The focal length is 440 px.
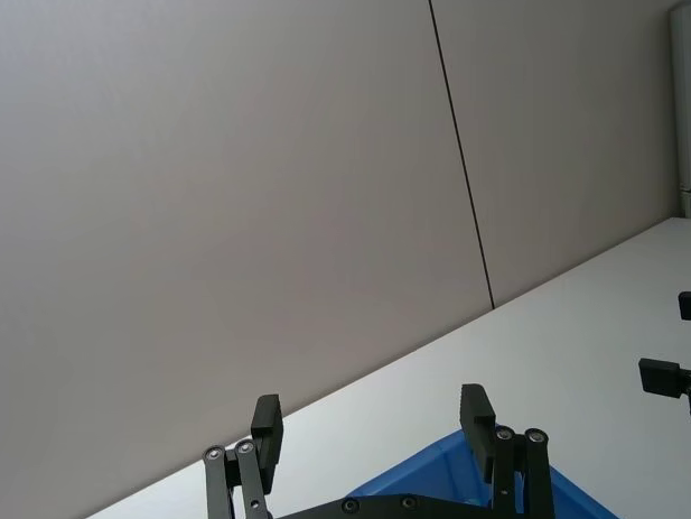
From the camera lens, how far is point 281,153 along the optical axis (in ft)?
1.683

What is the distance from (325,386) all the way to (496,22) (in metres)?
0.543

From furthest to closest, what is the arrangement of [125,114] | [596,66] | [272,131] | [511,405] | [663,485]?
[596,66] > [272,131] > [511,405] > [125,114] > [663,485]

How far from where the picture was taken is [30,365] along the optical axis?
44.2 centimetres

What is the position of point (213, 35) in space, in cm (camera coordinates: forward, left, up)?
(46.3, 14.0, 23.8)

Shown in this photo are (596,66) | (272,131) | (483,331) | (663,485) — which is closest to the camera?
(663,485)

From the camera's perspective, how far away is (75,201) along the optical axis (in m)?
0.435

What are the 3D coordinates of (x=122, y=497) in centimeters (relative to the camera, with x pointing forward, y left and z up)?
(50.0, 25.3, -27.0)

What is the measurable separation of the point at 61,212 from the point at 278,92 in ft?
0.849

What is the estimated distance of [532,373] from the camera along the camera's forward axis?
50.9 centimetres

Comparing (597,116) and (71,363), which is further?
(597,116)

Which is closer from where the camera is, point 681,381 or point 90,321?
point 681,381

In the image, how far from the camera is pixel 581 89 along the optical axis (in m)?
0.670

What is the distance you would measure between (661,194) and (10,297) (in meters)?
0.981

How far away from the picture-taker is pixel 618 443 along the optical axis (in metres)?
0.388

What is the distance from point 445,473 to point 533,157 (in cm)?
49.7

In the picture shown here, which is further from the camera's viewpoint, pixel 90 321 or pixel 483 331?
pixel 483 331

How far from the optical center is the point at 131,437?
49.4 cm

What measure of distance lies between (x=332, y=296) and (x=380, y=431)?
0.173m

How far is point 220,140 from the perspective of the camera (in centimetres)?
48.3

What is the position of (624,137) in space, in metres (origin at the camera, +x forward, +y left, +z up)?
(0.725, -0.465, 0.203)

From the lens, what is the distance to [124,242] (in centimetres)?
46.0

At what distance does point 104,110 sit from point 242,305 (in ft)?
0.820
